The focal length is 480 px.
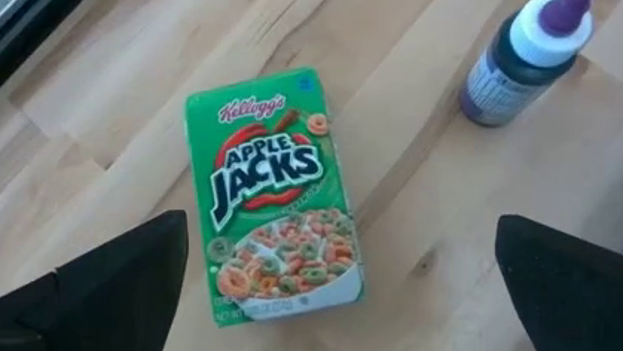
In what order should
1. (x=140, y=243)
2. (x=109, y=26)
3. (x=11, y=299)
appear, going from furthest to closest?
(x=109, y=26) → (x=140, y=243) → (x=11, y=299)

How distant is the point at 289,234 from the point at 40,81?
0.653 ft

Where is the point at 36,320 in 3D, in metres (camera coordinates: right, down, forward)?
(-0.035, 0.018, 0.060)

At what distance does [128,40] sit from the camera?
304mm

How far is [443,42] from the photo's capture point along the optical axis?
28.9 cm

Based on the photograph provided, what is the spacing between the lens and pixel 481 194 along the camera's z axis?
27.3cm

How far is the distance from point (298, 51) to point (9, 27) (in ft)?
0.595

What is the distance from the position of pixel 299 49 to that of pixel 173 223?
0.707 ft

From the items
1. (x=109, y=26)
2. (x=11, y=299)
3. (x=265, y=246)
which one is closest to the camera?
(x=11, y=299)

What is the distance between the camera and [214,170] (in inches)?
9.60

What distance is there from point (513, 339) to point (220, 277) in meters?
0.157

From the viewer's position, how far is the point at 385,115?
284 millimetres

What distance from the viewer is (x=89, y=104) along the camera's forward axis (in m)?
0.298

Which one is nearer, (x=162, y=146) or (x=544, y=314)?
(x=544, y=314)

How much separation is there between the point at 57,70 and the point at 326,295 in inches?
8.84

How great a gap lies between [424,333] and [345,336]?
4.2 cm

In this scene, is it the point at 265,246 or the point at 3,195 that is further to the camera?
the point at 3,195

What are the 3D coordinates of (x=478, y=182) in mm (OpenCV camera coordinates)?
(94, 3, 274)

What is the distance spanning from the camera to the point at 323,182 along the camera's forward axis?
23.9cm

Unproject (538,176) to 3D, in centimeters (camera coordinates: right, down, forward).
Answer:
(12.7, 0.0, 27.2)

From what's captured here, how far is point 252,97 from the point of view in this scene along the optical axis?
0.820 feet

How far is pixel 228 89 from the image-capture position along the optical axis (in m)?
0.252

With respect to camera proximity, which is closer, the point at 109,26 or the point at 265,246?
the point at 265,246
